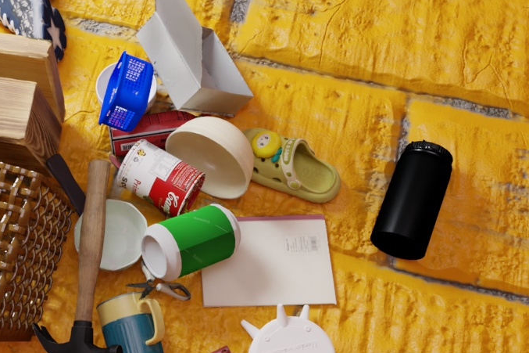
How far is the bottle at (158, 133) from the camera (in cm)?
121.4
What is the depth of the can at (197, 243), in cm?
108.8
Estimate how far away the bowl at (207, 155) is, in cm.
115.6
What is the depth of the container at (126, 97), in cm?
115.8
